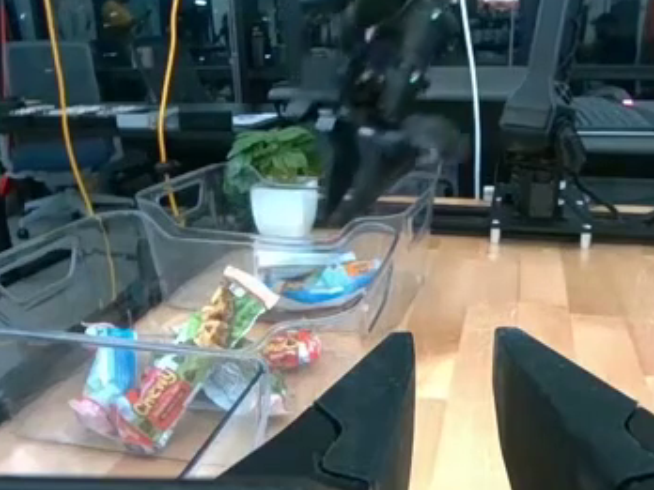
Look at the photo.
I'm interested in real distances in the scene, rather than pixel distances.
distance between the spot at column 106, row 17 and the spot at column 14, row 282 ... 394.2 cm
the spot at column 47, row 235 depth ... 47.2 cm
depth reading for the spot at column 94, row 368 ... 34.3 cm
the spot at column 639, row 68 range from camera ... 294.8 cm
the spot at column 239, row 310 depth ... 43.0 cm
